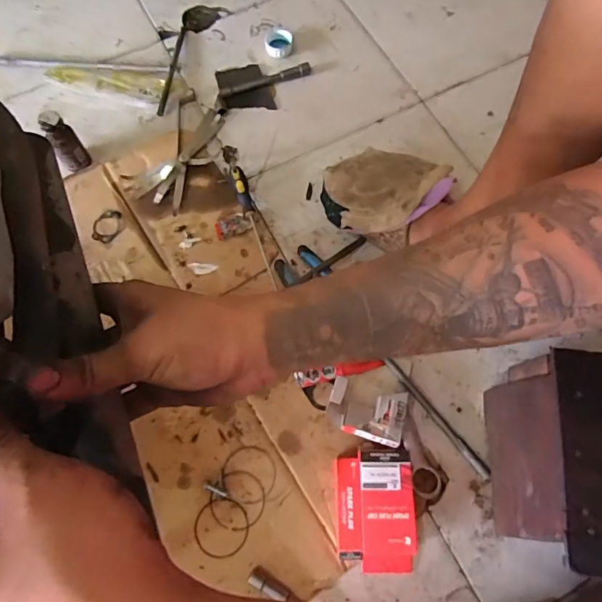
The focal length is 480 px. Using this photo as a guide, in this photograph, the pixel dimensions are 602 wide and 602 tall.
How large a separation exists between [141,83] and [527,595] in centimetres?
82.2

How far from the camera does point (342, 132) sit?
697 mm

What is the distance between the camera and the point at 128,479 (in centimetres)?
26.1

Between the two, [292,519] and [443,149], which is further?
[443,149]

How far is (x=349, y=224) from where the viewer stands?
0.565m

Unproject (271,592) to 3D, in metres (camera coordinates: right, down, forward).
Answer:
(-0.030, 0.289, 0.492)

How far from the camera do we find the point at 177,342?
24.2cm

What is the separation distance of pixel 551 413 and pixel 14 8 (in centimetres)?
99.7

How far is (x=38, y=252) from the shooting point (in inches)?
10.73

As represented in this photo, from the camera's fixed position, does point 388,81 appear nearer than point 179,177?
No

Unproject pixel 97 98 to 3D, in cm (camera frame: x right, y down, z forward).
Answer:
(-30.7, -30.5, 70.7)

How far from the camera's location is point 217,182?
661mm

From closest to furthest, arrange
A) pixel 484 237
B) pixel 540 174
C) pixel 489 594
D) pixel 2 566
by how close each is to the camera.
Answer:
pixel 2 566 → pixel 484 237 → pixel 540 174 → pixel 489 594

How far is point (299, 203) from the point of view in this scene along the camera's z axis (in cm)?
65.1

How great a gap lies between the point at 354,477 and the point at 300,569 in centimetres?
10.7

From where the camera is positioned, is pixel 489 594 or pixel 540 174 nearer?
pixel 540 174

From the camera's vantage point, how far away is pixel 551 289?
254 millimetres

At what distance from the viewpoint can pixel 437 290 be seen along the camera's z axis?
0.260 m

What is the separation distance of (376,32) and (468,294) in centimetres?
67.1

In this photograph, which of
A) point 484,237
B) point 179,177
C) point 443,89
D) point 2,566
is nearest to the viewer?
point 2,566

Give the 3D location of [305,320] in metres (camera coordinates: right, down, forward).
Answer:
(0.002, 0.011, 0.265)

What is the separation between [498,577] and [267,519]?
0.246 metres

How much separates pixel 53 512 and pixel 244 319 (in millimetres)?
120
